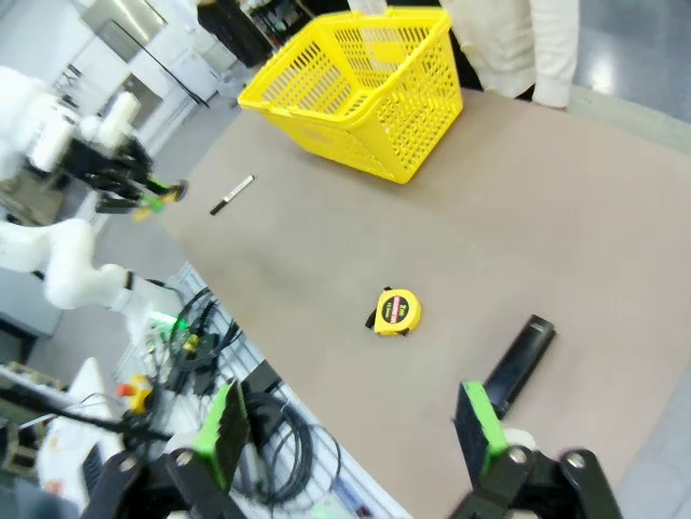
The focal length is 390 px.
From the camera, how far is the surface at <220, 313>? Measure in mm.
938 millimetres
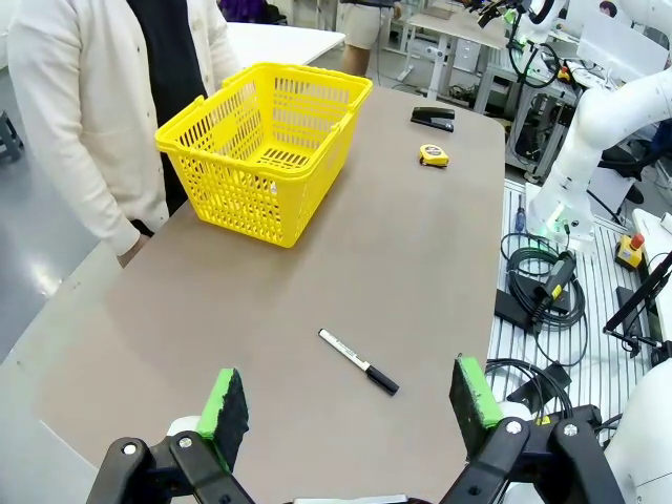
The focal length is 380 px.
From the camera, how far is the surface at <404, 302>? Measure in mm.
584 millimetres
